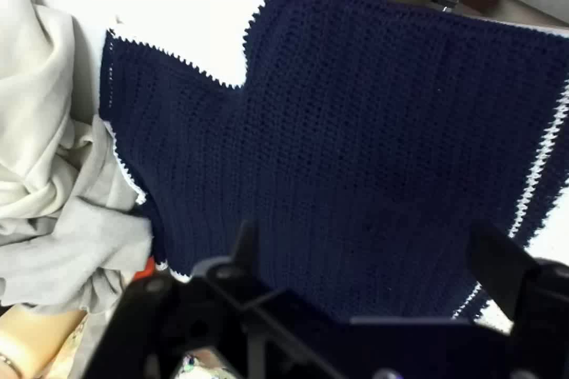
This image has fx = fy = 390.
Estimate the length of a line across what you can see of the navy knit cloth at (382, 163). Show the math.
Real span ≈ 54.2 cm
Edge pixels: (100, 106), (554, 198)
Span in the image = √((554 − 100)² + (198 − 106)²) = 463 px
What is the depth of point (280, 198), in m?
0.45
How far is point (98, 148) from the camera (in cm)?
49.2
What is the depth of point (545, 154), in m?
0.39
